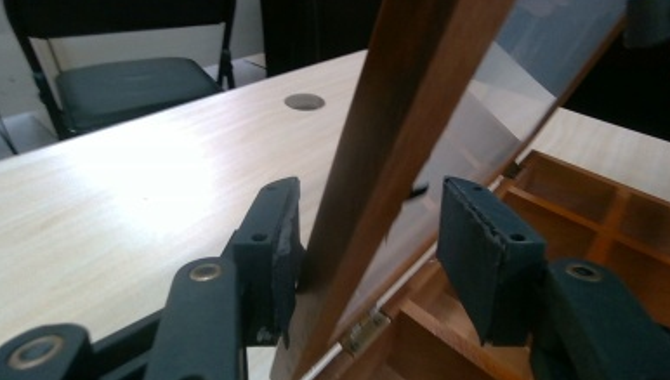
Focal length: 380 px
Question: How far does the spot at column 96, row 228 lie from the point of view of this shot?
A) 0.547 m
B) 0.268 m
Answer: B

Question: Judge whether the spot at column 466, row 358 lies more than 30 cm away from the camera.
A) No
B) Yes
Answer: A

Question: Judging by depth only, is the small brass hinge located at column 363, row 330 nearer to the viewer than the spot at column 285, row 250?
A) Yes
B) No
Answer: B

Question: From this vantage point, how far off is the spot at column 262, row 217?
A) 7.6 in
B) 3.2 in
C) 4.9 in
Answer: B

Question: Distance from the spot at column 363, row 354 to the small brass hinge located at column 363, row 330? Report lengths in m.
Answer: 0.009 m

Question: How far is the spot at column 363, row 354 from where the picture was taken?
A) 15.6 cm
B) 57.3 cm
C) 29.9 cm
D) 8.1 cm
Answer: A

